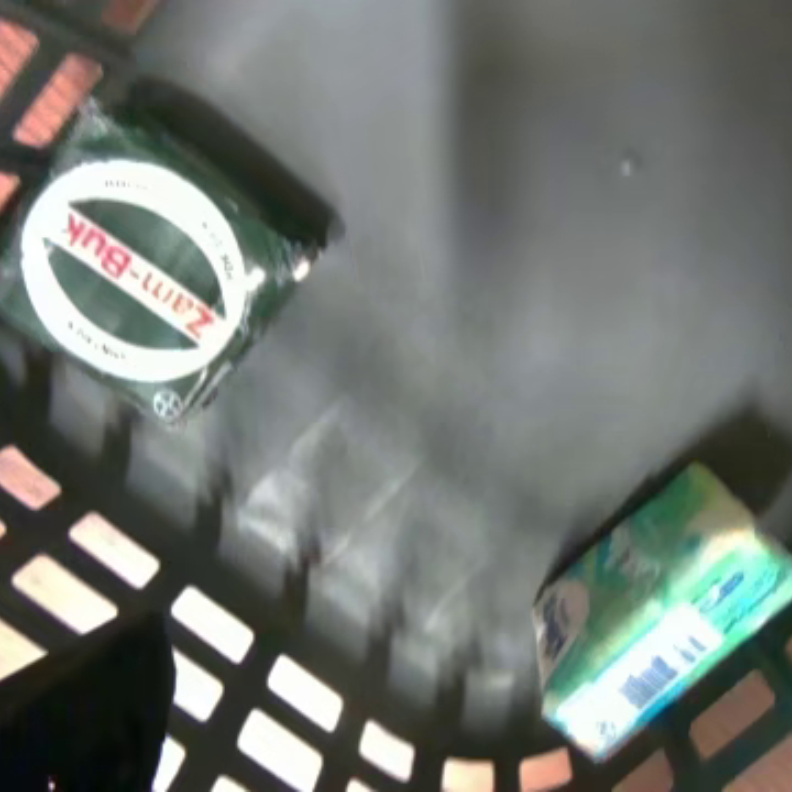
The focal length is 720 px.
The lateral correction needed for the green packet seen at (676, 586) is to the right.
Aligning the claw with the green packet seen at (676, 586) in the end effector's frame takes 49 mm to the right and 56 mm down.
